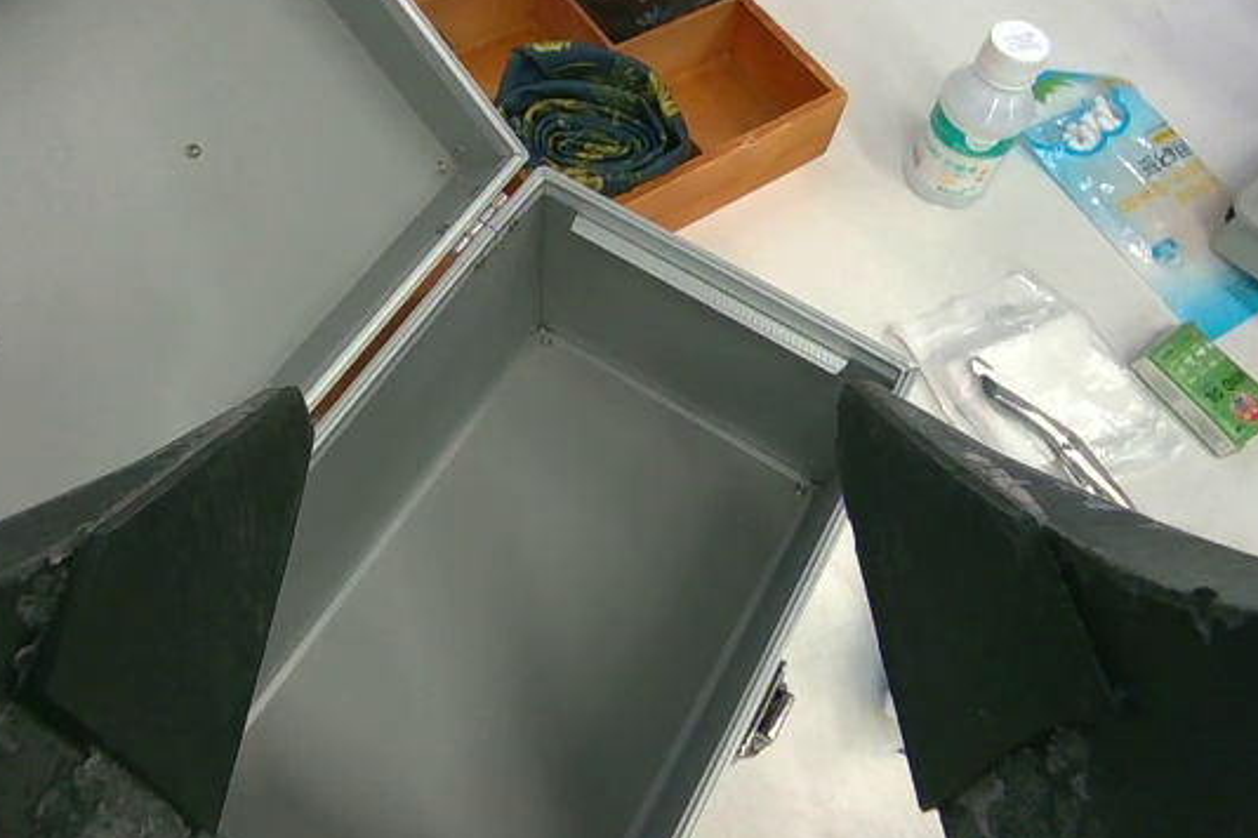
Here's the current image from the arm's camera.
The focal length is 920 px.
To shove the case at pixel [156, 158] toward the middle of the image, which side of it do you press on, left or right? Left.
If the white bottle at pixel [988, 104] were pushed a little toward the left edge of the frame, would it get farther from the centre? No.
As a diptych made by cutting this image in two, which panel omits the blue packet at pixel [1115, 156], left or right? Left.
